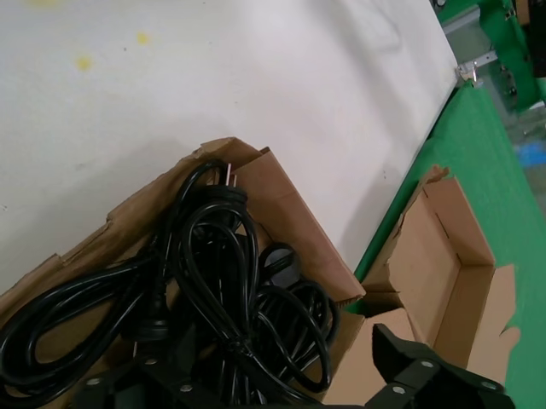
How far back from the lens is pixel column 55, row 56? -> Estimated at 23.8 centimetres.
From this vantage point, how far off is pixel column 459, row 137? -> Somewhere near 68.4 centimetres.
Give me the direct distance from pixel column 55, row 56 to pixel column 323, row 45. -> I'd say 34.1 centimetres.
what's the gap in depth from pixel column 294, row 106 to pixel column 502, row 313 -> Pixel column 502, row 313 is farther by 17.9 centimetres.
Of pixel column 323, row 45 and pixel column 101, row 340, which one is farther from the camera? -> Pixel column 323, row 45 sits farther back.
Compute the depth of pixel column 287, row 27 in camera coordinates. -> It's roughly 41.8 centimetres from the lens.
